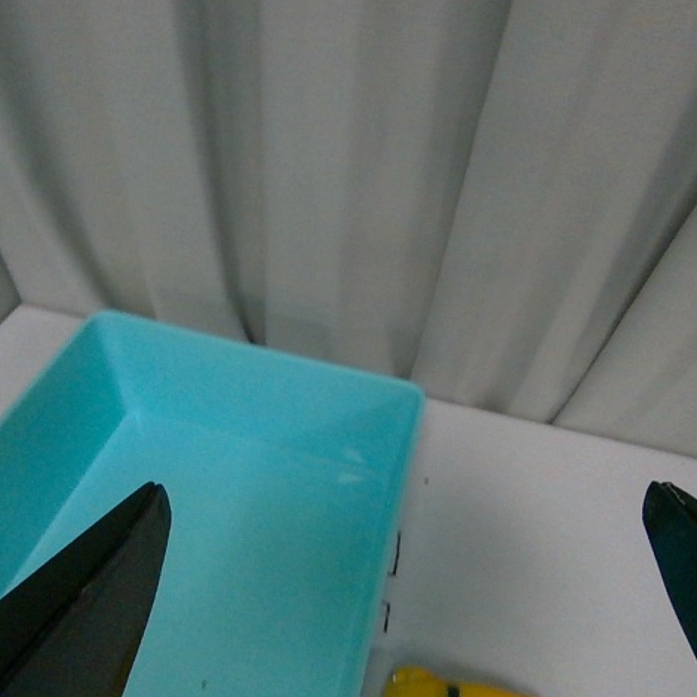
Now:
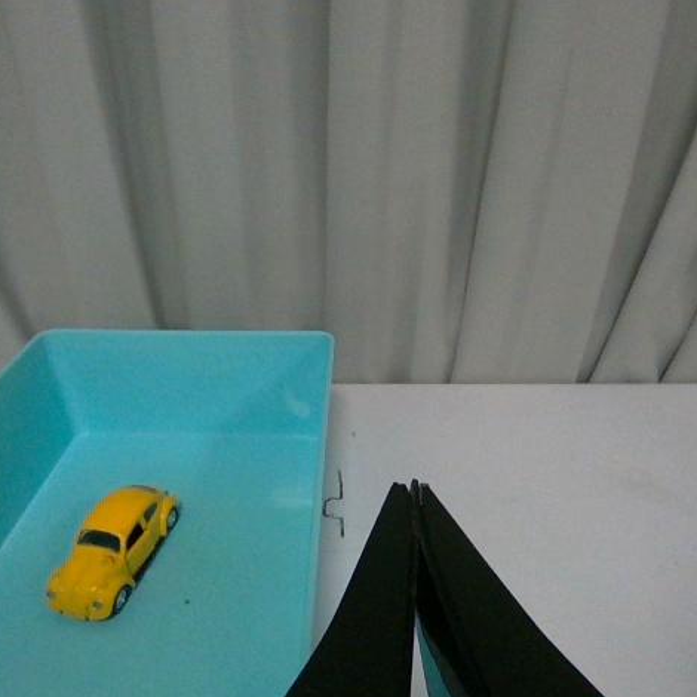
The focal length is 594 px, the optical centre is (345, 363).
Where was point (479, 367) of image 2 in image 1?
[595, 419]
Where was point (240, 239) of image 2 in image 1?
[339, 238]
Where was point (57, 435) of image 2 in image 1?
[104, 418]
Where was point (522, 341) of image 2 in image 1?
[659, 410]
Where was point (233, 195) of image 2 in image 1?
[338, 189]
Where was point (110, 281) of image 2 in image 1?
[180, 251]
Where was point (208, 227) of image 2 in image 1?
[301, 218]
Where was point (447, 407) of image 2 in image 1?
[543, 461]
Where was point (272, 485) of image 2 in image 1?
[321, 535]
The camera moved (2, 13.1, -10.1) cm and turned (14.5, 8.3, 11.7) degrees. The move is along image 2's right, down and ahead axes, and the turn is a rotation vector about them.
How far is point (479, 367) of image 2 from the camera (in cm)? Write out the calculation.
In image 1: (595, 419)
Lens distortion: small
Without the rotation = (595, 419) rotated by (-14.5, -8.3, -11.7) degrees = (529, 525)
Shift in y = 525 - 367 = 158 px
Pixels from centre = 525 - 363 = 162 px
Depth = (focal length * move down - pixels from centre * move ahead) / shift = (594 * 13.1 - 162 * (-10.1)) / 158 = (7781.4 - (-1636.2)) / 158 = 9417.6 / 158 = 59.6 cm
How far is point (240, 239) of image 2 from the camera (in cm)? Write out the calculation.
In image 1: (339, 238)
Lens distortion: small
Without the rotation = (339, 238) rotated by (-14.5, -8.3, -11.7) degrees = (243, 401)
Shift in y = 401 - 239 = 162 px
Pixels from centre = 401 - 363 = 38 px
Depth = (focal length * move down - pixels from centre * move ahead) / shift = (594 * 13.1 - 38 * (-10.1)) / 162 = (7781.4 - (-383.8)) / 162 = 8165.2 / 162 = 50.4 cm
